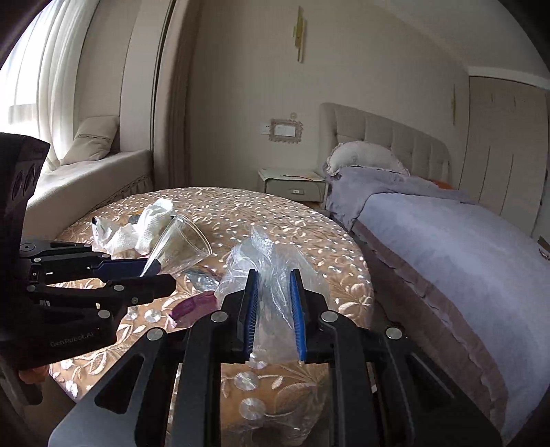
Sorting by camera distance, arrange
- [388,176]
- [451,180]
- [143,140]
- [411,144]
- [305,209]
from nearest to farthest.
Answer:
[305,209], [143,140], [388,176], [411,144], [451,180]

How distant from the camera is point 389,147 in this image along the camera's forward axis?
1.722 m

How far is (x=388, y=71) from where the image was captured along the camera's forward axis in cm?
146.6

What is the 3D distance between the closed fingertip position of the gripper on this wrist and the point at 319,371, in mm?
138

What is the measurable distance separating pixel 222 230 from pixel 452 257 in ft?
2.573

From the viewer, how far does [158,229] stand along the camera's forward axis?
1.015 ft

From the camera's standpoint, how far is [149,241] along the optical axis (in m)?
0.285

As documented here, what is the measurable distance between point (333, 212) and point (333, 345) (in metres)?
1.415

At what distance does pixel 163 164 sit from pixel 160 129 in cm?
21.1

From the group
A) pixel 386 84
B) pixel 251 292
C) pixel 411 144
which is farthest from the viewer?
pixel 411 144

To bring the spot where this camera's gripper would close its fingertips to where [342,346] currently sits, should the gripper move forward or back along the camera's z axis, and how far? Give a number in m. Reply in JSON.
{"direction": "back", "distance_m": 0.069}

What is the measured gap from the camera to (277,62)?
4.402 ft

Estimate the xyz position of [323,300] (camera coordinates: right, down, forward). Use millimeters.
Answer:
(24, 35, 95)

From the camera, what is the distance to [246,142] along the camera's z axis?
1603mm

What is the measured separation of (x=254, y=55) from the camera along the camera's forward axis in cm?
127.9

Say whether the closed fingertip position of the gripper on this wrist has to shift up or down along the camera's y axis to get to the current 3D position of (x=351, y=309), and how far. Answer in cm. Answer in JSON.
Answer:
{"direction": "down", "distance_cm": 8.2}

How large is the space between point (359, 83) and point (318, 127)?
24.92 inches

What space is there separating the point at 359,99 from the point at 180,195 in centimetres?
177.5

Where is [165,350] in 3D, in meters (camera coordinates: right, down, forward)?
(-0.040, 0.046, 0.060)

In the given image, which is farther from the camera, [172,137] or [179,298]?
[172,137]

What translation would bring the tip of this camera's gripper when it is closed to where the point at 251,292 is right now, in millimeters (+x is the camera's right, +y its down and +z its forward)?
(-12, -5, -33)

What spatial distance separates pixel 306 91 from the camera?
149.4 cm

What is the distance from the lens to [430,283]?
64.0 centimetres

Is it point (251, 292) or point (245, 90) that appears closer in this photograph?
point (251, 292)

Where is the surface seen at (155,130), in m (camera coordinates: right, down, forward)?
(-0.683, -0.552, 0.989)

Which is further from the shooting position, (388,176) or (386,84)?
(386,84)

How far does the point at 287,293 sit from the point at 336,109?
181.1 cm
